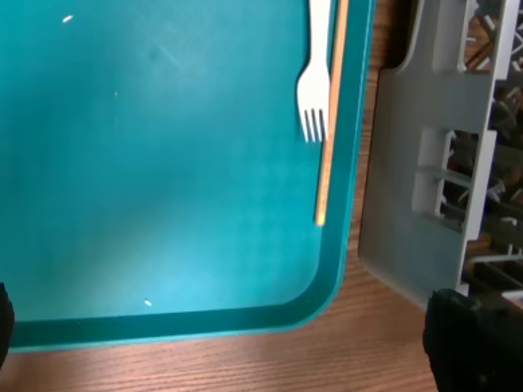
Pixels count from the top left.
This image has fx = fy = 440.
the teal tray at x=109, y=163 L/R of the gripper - Left
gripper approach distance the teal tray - 19.6 cm
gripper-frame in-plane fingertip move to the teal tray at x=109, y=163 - Left by 7.6 cm, then down by 6.7 cm
